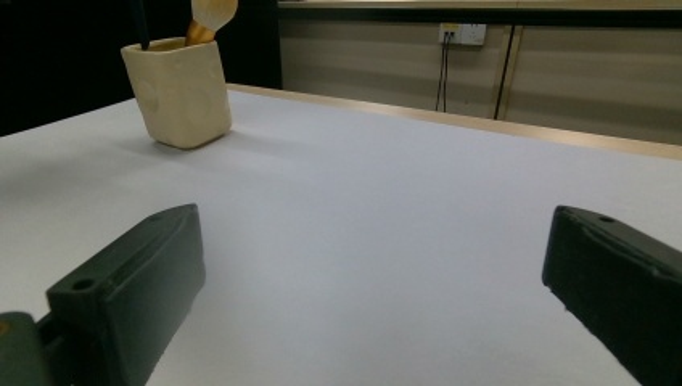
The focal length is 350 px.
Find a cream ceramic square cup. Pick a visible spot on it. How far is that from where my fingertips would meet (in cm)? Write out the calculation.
Where the fingertips would meet: pixel (368, 213), depth ≈ 11.2 cm
Cream ceramic square cup: pixel (176, 78), depth ≈ 35.8 cm
Forward = object depth − fingertip depth = 35.8 − 11.2 = 24.6 cm
Right of the fingertips ≈ -17.8 cm
Down from the fingertips ≈ -12.4 cm
Distance = √(forward² + right² + down²) = √(24.6² + (-17.8)² + (-12.4)²) = 32.8 cm
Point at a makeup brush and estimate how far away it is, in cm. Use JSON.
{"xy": [209, 20], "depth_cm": 36.5}
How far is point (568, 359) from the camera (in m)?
0.171
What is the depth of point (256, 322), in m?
0.198
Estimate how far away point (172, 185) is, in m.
0.333
